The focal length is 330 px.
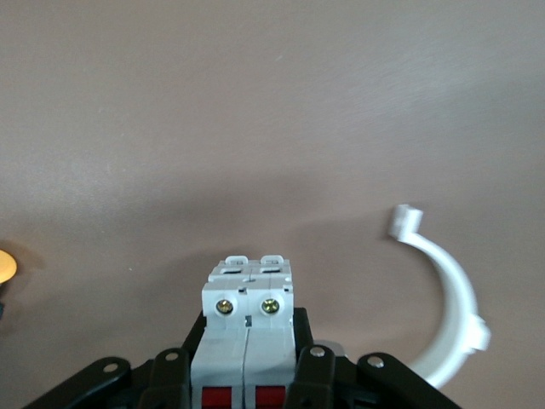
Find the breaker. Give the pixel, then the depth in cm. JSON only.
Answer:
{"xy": [248, 319], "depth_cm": 12.8}

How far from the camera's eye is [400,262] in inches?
8.75

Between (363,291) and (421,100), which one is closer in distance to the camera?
(421,100)

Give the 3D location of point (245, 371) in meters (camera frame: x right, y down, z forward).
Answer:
(-0.010, 0.054, 0.108)

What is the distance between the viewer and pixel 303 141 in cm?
21.4

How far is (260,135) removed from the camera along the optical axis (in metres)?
0.214

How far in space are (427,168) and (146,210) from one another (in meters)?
0.188

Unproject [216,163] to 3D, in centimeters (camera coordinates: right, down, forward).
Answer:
(-3.8, -2.8, 21.8)

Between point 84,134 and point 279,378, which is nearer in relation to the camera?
point 279,378

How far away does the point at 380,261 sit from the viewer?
223 millimetres

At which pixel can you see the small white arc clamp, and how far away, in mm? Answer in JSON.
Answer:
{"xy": [447, 298], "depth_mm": 221}

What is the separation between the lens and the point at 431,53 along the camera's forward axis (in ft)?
0.663

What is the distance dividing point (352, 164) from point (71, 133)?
18.8cm

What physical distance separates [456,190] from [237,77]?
160 millimetres

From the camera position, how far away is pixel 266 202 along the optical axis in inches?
8.67

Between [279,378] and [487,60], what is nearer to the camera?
[279,378]

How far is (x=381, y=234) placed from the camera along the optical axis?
0.220 meters

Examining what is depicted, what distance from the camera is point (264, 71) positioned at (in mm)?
208

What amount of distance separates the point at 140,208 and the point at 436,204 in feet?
0.649
